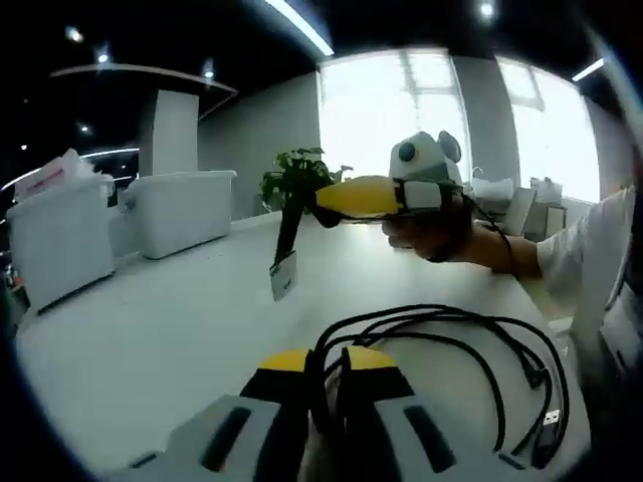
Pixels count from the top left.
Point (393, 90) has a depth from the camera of 6.4 ft.
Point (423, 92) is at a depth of 6.0 ft.
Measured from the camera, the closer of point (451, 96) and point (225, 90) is point (451, 96).
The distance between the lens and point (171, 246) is 1.7 ft.
